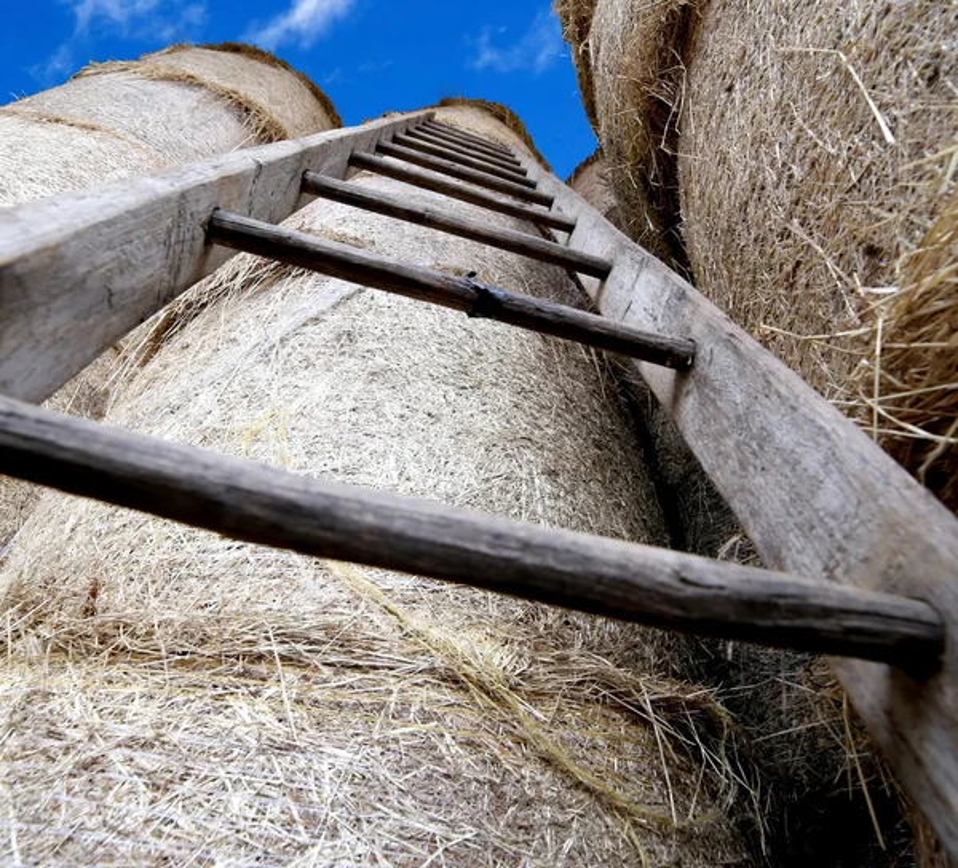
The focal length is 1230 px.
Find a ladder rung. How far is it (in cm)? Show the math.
Position in the image: (447, 288)
Edges: (213, 225), (692, 359)
Size in the image = √((692 - 213)² + (359 - 225)²) = 497 px
Real size ≈ 39.0 cm
Distance = focal length × real size / size in the image = 1230 × 39.0 / 497 = 96.5 cm
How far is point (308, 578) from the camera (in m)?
0.930
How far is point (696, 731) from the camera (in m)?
0.970
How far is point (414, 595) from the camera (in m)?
0.935
